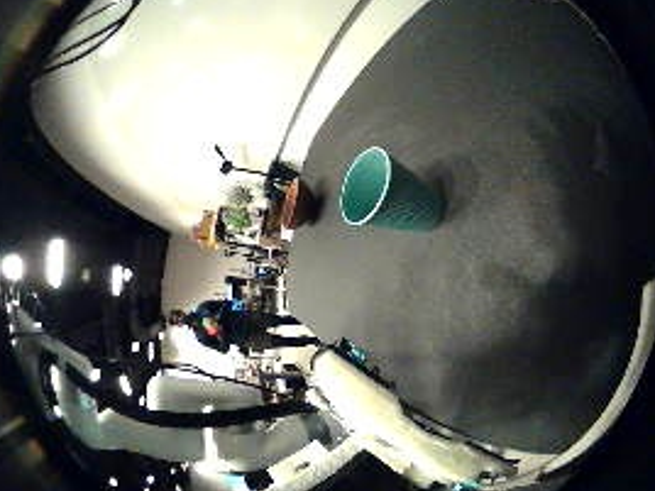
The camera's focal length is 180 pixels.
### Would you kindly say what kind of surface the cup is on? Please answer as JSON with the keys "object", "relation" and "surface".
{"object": "cup", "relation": "on", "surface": "dark grey surface"}

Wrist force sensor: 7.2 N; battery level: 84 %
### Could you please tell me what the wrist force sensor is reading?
7.2 N

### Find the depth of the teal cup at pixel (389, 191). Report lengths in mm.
150

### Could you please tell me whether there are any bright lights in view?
Yes, there are several bright lights in view.

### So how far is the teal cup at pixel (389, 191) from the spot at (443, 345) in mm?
182

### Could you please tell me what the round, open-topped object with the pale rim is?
It looks like a green cup.

